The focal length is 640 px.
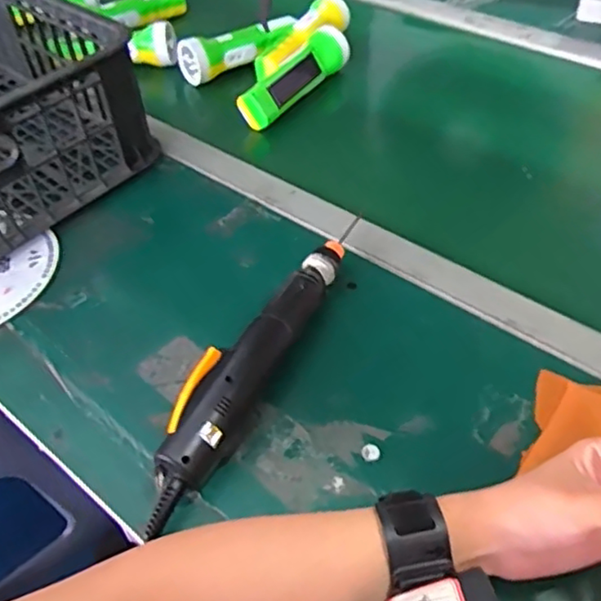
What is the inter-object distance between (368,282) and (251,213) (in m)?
0.146

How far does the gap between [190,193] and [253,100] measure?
147 millimetres

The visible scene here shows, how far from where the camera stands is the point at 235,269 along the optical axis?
1.908 feet

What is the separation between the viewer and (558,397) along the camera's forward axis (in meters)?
0.464

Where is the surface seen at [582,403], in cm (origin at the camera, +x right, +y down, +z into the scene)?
(20.2, 7.4, 45.5)

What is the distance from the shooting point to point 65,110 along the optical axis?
0.733 meters

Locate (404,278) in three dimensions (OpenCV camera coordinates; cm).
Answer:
(9.3, -1.9, 56.8)

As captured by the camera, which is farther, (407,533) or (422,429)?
(422,429)

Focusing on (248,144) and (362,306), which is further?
(248,144)

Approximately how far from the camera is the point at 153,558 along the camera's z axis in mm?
351

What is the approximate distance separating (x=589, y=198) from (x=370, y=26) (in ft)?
1.356

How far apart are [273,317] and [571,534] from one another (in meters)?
0.252

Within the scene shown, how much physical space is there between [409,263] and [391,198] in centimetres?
45.8

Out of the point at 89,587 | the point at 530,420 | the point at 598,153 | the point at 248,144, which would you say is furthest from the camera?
the point at 598,153

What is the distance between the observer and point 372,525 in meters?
0.369

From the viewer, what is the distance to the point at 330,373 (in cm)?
50.4

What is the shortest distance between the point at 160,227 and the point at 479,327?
31.6 cm

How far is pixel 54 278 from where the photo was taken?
22.82 inches

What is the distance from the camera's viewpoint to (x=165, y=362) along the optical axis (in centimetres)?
51.3

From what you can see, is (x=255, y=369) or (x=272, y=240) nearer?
(x=255, y=369)

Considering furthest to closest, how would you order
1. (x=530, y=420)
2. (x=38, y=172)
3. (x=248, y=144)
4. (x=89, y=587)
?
(x=248, y=144) > (x=38, y=172) > (x=530, y=420) > (x=89, y=587)

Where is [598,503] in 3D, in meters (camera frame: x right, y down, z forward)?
(0.151, 0.103, 0.323)

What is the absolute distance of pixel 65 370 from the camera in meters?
0.522
